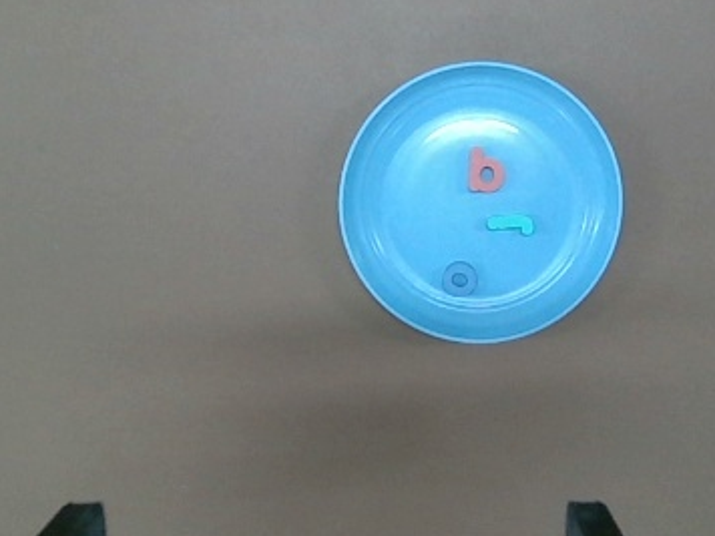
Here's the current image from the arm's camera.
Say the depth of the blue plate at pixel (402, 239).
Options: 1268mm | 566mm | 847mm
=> 566mm
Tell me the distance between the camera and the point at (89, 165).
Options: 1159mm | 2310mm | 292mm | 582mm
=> 582mm
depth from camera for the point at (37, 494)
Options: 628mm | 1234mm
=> 628mm
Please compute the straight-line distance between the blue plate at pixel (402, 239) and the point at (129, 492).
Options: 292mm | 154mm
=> 292mm
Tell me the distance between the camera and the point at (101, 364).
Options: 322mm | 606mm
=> 606mm
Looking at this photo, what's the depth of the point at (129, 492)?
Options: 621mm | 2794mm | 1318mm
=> 621mm
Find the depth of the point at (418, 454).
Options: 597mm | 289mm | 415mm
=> 597mm
